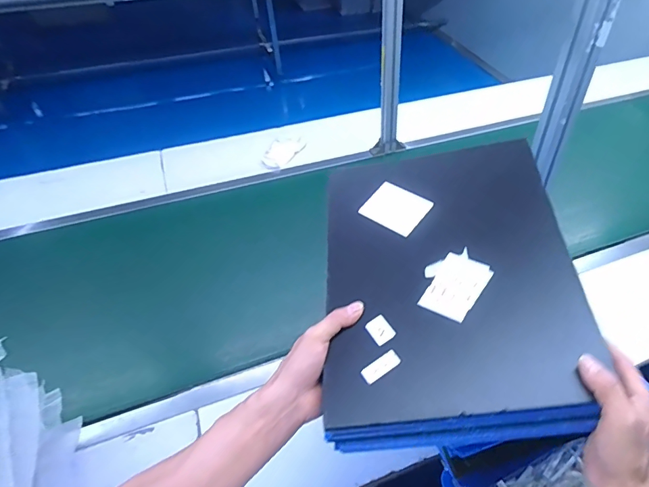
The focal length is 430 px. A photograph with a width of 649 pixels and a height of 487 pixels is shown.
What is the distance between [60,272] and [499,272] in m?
1.25

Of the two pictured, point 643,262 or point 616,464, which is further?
point 643,262

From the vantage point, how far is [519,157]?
0.53 metres

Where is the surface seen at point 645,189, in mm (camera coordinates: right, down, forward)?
(1634, -277, 2011)

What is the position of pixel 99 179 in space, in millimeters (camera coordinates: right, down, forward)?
(-702, -201, 1501)

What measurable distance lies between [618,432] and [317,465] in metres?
0.52

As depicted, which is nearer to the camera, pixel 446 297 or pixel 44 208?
pixel 446 297

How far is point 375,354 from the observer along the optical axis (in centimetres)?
44.4

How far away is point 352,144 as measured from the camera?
5.004ft

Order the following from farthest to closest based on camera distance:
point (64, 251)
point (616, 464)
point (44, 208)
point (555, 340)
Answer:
point (44, 208) > point (64, 251) > point (555, 340) > point (616, 464)

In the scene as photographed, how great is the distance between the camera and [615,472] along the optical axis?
32.9 cm

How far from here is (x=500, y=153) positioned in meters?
0.55

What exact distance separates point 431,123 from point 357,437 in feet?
4.38

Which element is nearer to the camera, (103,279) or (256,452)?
(256,452)

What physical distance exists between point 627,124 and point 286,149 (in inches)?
62.68

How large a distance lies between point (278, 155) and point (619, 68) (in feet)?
5.75

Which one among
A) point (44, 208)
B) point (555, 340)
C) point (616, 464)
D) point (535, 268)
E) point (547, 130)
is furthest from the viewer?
point (44, 208)

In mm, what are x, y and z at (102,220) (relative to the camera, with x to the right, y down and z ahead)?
(-605, -62, 1303)

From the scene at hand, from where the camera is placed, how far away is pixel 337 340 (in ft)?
1.52

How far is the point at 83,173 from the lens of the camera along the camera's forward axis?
1480 millimetres

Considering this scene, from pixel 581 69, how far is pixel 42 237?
1350 mm

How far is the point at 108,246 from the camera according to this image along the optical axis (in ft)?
4.27

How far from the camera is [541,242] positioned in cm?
46.8
